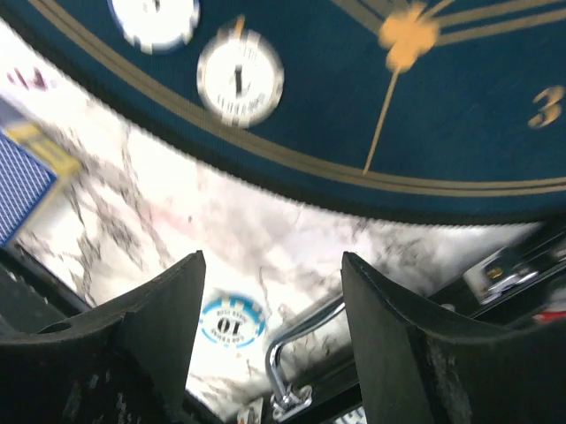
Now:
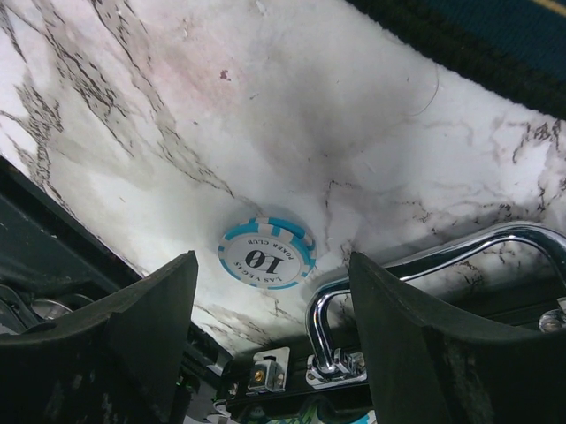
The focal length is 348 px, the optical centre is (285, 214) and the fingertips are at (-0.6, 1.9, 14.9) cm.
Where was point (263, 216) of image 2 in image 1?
[225, 295]
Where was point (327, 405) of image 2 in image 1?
out of view
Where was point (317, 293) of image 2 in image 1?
[271, 345]
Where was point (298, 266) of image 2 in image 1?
[252, 325]
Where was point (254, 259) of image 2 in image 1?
[223, 325]
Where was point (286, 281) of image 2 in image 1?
[247, 338]
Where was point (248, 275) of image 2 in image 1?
[222, 338]
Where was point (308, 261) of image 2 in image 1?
[257, 321]
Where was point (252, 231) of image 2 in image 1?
[218, 305]
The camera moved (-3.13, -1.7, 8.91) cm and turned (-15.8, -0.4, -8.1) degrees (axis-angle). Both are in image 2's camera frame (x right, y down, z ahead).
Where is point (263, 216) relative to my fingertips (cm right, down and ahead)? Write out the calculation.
Match in image 1: (225, 295)
Lens distortion: small
Without the rotation = (225, 295) rotated by (15.8, 0.4, 8.1) degrees = (225, 189)
Parallax in x = 225 − 263 = -38 px
Pixels from centre = 225 − 285 = -60 px
Depth = (focal length × move right − pixels from centre × move ahead) ÷ parallax = (348 × (-3.13) − (-60) × 8.91) ÷ (-38) = (-1089.24 − (-534.6)) ÷ (-38) = -554.64 ÷ (-38) = 14.6 cm
Right of the camera = (x − centre x) × depth ÷ focal length = (263 − 285) × 14.6 ÷ 348 = -0.9 cm
Down from the camera = (y − centre y) × depth ÷ focal length = (216 − 214) × 14.6 ÷ 348 = 0.1 cm
From the fingertips = (right, down, depth) − fingertips = (-0.9, 0.1, 14.6) − (-0.6, 1.9, 14.9) = (-0.3, -1.8, -0.3) cm
If I closed now, would that point be between the fingertips? maybe
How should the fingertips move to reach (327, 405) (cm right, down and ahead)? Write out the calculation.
Match in image 1: out of view, so can't triangulate
Depth by eye ≈ 17.1 cm
Right of the camera = (x − centre x) × depth ÷ focal length = (327 − 285) × 17.1 ÷ 348 = 2.1 cm
Down from the camera = (y − centre y) × depth ÷ focal length = (405 − 214) × 17.1 ÷ 348 = 9.4 cm
From the fingertips = (right, down, depth) − fingertips = (2.1, 9.4, 17.1) − (-0.6, 1.9, 14.9) = (2.7, 7.5, 2.2) cm
If I closed now, would that point be between the fingertips? no
